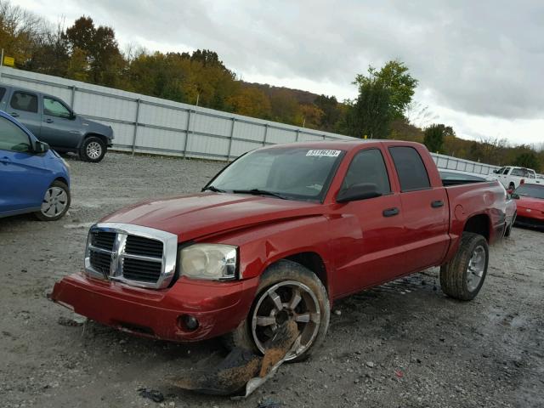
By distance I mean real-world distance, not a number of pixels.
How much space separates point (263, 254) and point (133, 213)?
1063 millimetres

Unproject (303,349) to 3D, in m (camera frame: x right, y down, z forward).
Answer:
(0.23, 1.07, 3.55)

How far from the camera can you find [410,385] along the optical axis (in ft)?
11.2

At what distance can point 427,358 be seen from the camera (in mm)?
3920

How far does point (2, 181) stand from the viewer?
20.9ft

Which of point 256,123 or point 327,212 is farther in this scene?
point 256,123

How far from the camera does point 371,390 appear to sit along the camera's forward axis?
3.30m

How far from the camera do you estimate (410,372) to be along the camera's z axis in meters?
3.62

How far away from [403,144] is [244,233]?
2.50 metres

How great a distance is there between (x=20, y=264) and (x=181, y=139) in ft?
55.2

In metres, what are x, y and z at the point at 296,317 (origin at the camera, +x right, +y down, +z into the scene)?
(0.18, 0.83, 3.55)

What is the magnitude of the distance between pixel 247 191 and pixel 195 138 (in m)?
18.6

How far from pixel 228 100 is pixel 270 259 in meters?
54.0

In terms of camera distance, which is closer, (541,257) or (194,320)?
(194,320)

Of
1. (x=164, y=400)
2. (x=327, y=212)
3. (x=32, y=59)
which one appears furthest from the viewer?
(x=32, y=59)

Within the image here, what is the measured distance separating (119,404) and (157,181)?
37.6 feet

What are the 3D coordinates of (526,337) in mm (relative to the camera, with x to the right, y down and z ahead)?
(2457, 1284, 4672)

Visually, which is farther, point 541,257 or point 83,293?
point 541,257

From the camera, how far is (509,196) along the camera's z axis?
1298 centimetres

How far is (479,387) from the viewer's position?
3.48m

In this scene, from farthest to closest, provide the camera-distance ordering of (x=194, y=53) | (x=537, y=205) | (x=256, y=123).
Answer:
(x=194, y=53) → (x=256, y=123) → (x=537, y=205)

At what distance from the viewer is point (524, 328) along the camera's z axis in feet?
16.1

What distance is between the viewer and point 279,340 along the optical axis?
3.32 metres
